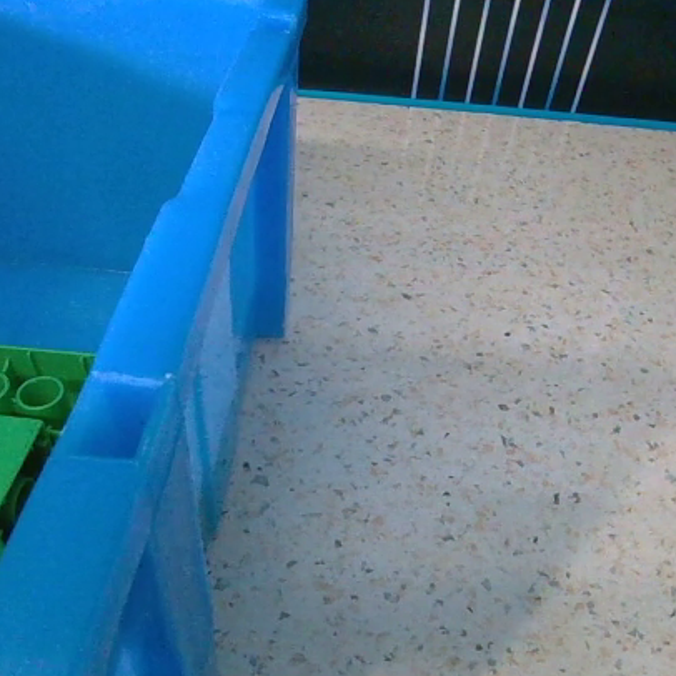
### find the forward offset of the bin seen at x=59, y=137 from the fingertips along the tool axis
About 16.4 centimeters.

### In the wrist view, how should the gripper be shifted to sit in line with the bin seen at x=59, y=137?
Left by 10.4 centimeters; up by 4.4 centimeters.

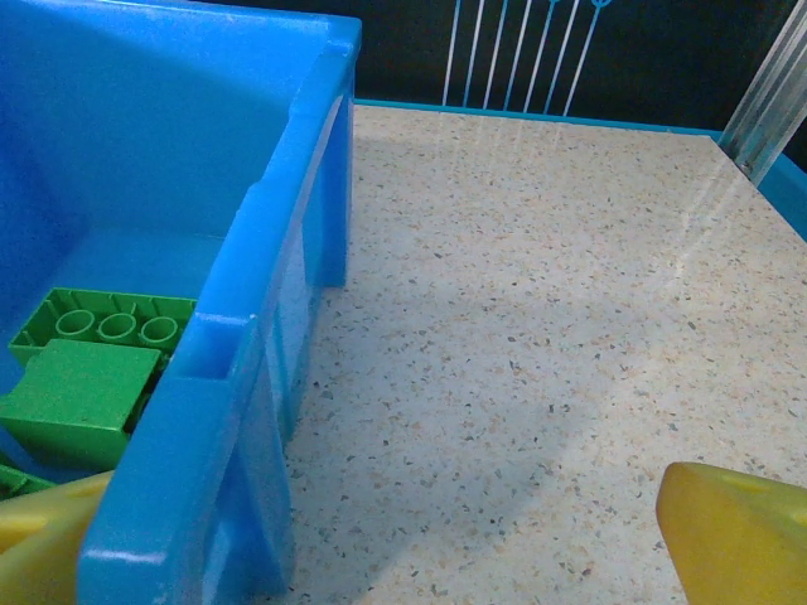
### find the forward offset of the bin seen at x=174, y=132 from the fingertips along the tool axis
About 16.3 centimeters.

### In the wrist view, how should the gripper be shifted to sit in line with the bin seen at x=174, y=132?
Left by 10.5 centimeters; up by 4.5 centimeters.

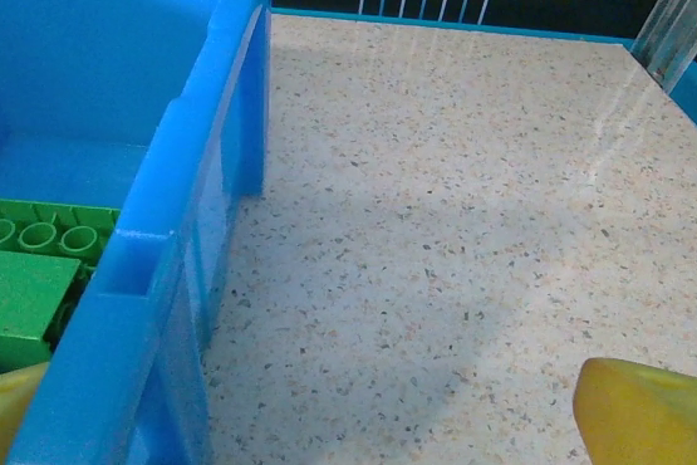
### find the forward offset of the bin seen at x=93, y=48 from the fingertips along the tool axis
About 16.4 centimeters.

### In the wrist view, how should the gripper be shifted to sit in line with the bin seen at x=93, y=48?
Left by 10.8 centimeters; up by 3.7 centimeters.

